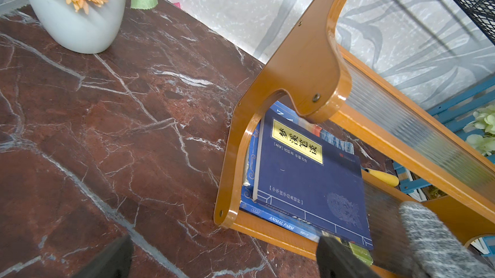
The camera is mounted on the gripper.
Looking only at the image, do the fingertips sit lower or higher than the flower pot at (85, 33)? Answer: lower
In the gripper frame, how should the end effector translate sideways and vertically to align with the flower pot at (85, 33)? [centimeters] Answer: 15.8 left / 8.8 up
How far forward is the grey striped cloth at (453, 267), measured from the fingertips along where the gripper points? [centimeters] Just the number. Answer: 7.7
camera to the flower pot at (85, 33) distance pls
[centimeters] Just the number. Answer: 22.1
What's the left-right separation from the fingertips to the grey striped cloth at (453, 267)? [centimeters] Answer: 27.2 right
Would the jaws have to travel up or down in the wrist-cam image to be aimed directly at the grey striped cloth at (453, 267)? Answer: down
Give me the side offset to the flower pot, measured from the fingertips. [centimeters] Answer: 15.8 left
